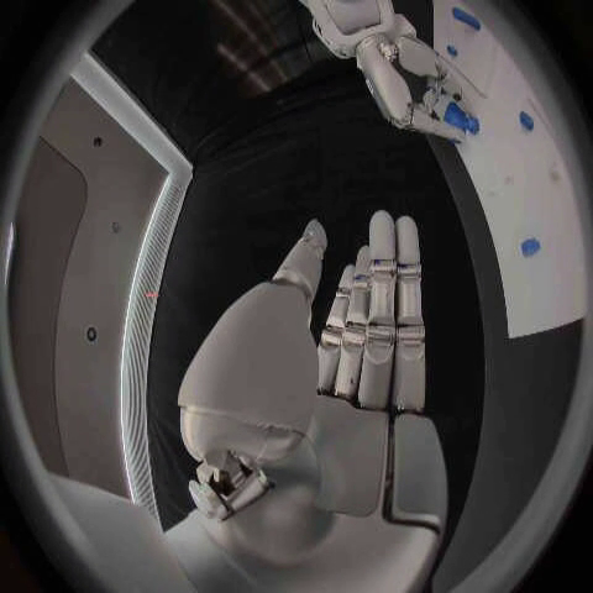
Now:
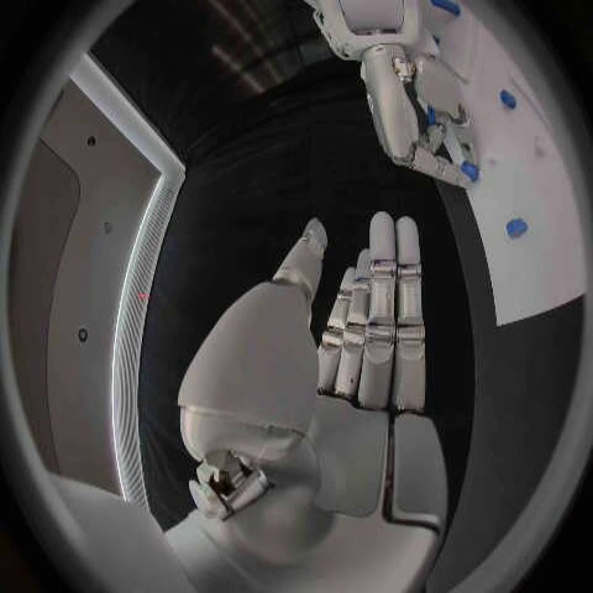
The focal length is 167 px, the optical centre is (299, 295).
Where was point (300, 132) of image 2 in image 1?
[308, 131]
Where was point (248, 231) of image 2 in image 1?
[257, 231]
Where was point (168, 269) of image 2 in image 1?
[177, 268]
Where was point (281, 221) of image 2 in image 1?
[289, 221]
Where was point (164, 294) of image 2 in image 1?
[173, 293]
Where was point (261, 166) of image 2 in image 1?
[269, 165]
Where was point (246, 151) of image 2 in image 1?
[253, 150]
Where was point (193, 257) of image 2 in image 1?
[201, 256]
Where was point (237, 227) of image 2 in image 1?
[246, 227]
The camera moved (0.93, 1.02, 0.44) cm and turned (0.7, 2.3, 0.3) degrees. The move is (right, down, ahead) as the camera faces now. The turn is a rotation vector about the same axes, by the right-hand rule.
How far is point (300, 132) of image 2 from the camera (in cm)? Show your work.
In image 1: (308, 131)
Lens distortion: small
With the camera's turn undone = (308, 131) rotated by (-0.7, -2.3, -0.3) degrees = (300, 135)
Shift in y = 135 - 132 = 3 px, too small to triangulate
Depth by eye ≈ 96.0 cm
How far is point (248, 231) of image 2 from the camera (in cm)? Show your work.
In image 1: (257, 231)
Lens distortion: too large to triangulate
Depth by eye ≈ 86.7 cm
